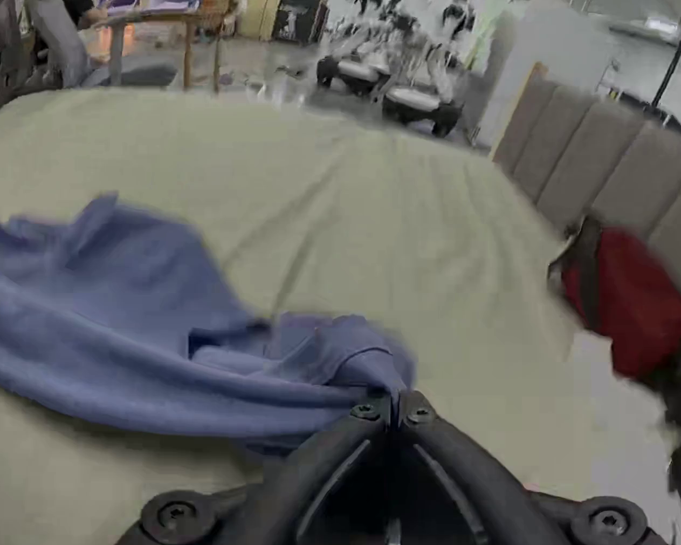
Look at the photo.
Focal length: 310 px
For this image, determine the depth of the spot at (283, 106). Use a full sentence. Seen from the camera, the spot at (283, 106) lies at a depth of 82.9 cm.
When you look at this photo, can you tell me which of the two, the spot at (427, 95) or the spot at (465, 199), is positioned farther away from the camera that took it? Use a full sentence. Of the spot at (427, 95) and the spot at (465, 199), the one with the larger depth is the spot at (427, 95).
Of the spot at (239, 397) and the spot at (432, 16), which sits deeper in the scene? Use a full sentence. Given the spot at (239, 397) and the spot at (432, 16), the farther one from the lens is the spot at (432, 16).
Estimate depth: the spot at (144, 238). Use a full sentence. From the lens, the spot at (144, 238) is about 30.2 cm away.
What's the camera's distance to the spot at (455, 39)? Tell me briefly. The depth of the spot at (455, 39) is 200.3 cm.
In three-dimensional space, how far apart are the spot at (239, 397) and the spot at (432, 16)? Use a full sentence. The distance of the spot at (239, 397) from the spot at (432, 16) is about 284.2 cm.
